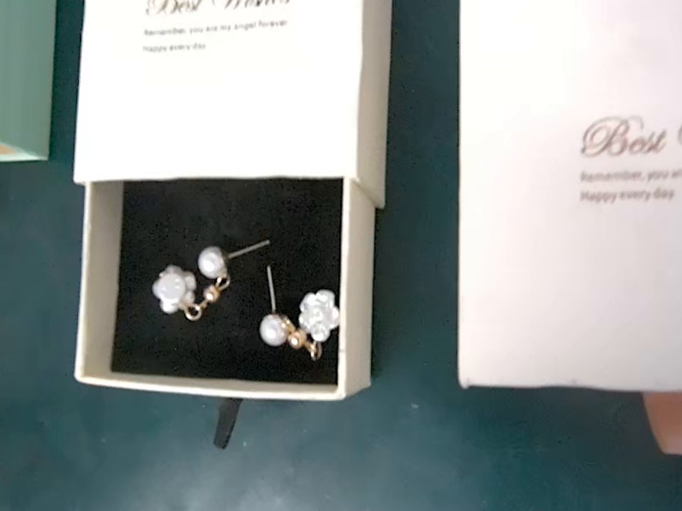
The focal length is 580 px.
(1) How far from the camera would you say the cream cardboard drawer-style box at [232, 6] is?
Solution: about 157mm
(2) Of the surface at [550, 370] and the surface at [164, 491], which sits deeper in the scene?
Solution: the surface at [164, 491]
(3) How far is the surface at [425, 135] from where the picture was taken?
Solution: about 180mm
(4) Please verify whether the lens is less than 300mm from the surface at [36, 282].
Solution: yes
